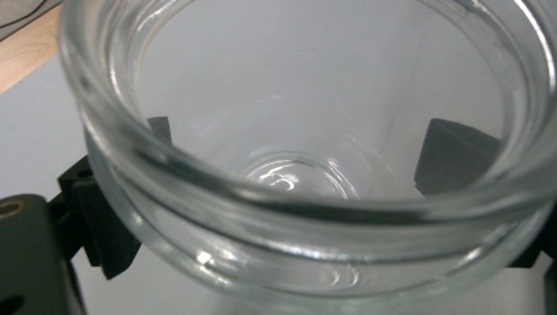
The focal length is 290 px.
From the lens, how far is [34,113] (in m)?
0.231

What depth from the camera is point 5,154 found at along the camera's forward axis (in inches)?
8.29

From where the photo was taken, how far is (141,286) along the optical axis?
0.536 ft

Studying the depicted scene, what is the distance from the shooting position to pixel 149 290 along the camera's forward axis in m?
0.162

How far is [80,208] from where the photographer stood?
0.229ft

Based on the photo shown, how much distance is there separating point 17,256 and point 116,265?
0.022 metres

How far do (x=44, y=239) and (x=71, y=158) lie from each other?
0.597 feet

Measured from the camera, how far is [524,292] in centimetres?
16.1

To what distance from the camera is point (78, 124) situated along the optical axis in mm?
226

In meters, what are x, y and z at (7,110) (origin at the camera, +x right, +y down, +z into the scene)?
(-0.223, -0.039, 0.233)

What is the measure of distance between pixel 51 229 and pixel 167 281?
11.7 cm

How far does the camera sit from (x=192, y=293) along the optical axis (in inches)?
6.37

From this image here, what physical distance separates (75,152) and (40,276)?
193 millimetres

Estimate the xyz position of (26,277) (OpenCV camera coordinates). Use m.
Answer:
(-0.046, 0.022, 0.052)

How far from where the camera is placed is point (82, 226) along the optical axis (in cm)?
7.1

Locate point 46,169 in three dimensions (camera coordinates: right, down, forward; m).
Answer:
(-0.167, 0.009, 0.204)
